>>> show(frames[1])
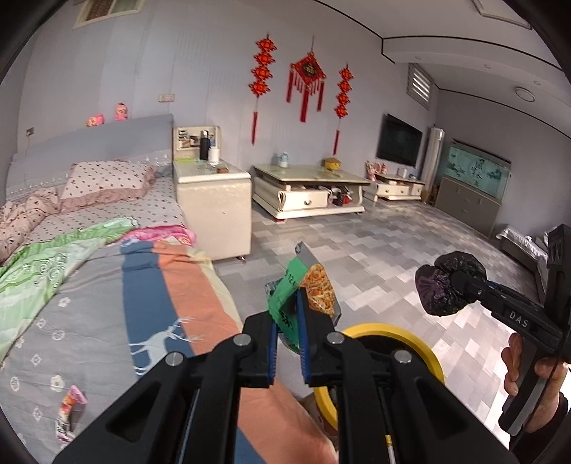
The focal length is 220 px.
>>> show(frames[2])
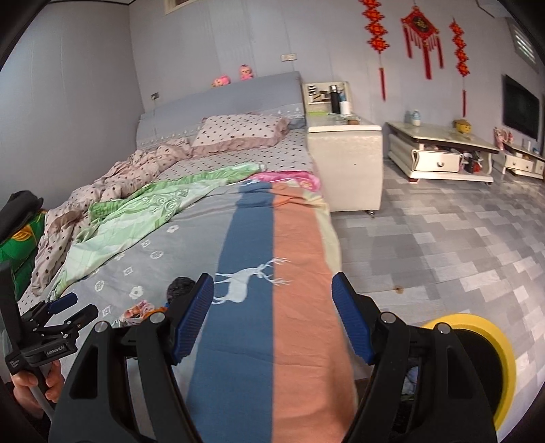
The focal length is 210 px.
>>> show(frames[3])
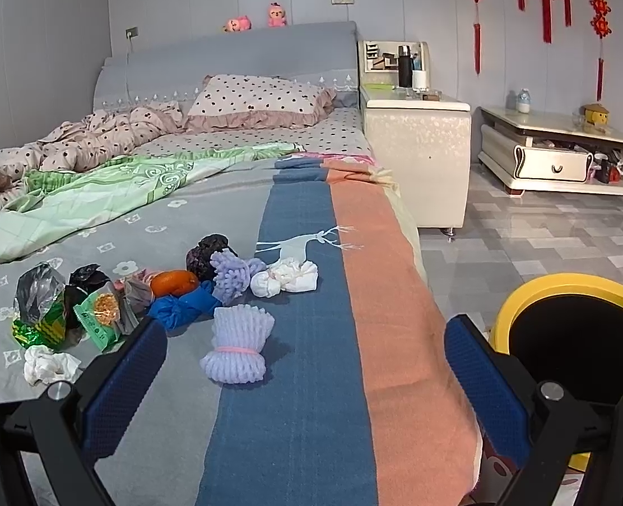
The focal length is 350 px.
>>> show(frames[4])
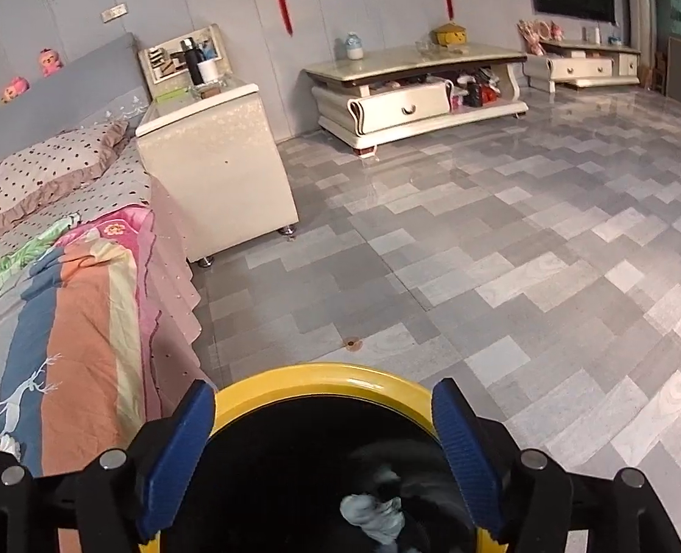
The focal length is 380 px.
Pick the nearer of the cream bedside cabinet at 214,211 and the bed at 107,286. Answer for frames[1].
bed
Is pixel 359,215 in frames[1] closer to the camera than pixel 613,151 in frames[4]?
No.
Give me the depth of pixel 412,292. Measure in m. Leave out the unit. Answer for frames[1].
1.39
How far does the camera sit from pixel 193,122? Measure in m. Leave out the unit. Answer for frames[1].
1.84
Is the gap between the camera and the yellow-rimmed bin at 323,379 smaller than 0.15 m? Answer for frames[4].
No.
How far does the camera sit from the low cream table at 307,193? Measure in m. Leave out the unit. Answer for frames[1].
2.15
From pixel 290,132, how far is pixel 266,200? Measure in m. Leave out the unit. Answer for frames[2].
1.28
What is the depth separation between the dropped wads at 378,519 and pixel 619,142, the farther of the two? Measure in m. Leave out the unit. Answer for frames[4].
1.41
